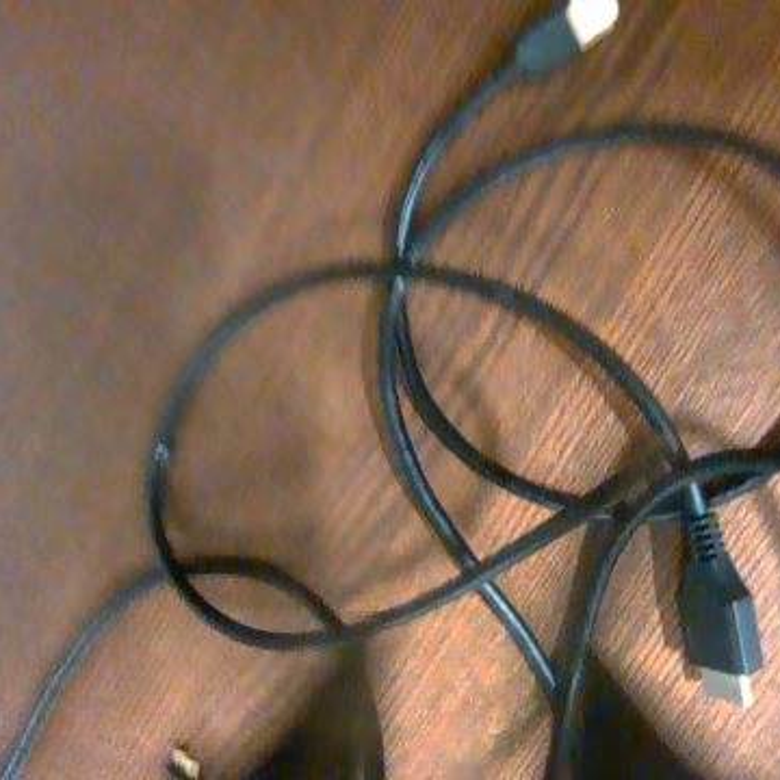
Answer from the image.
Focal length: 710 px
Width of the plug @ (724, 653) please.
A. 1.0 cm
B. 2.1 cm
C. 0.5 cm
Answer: B.
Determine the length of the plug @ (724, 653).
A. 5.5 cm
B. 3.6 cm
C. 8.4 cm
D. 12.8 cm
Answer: A.
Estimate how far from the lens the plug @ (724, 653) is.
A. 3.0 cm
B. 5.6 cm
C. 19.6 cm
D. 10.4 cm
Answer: C.
